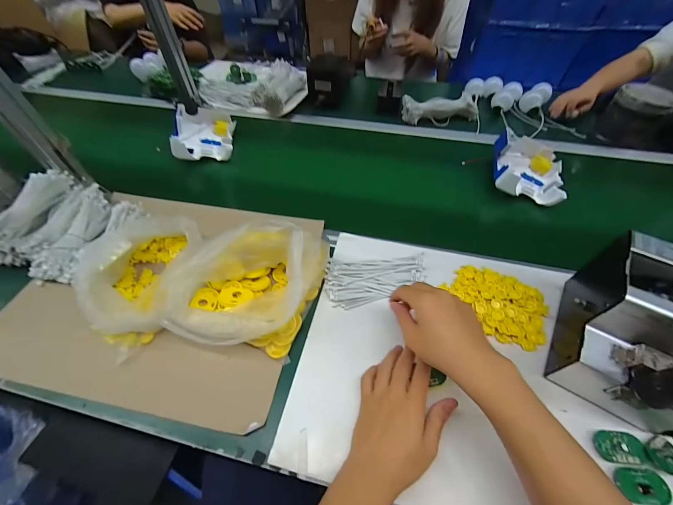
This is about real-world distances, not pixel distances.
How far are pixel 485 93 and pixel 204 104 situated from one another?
2.862 ft

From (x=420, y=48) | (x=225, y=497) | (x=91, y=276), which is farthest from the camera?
(x=420, y=48)

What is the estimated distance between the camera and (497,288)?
466 millimetres

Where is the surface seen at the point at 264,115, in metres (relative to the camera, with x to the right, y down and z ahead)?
(-0.222, -0.424, 0.880)

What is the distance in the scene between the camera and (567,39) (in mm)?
1391

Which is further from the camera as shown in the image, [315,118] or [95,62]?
[95,62]

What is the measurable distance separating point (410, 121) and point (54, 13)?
1.721 metres

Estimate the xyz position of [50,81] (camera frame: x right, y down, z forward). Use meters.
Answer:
(-1.025, -0.612, 1.021)

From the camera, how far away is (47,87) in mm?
1025

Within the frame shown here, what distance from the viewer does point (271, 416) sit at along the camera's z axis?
373mm

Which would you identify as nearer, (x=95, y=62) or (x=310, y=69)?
(x=310, y=69)

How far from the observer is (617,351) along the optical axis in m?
0.341

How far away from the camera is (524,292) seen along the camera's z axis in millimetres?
464

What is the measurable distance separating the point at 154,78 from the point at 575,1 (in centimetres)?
179.9

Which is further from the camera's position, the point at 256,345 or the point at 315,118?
the point at 315,118

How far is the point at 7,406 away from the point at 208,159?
2.755 feet

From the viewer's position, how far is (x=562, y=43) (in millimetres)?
1405

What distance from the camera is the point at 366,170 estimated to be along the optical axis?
38.28 inches

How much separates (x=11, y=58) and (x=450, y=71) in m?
2.208

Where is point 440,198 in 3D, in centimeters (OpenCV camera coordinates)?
(32.6, -16.9, 89.1)

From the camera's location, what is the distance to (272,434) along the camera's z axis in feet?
1.189

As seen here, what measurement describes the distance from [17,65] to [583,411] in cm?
191.3

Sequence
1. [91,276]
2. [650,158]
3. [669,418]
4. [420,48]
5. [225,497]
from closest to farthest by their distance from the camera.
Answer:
1. [669,418]
2. [91,276]
3. [225,497]
4. [650,158]
5. [420,48]
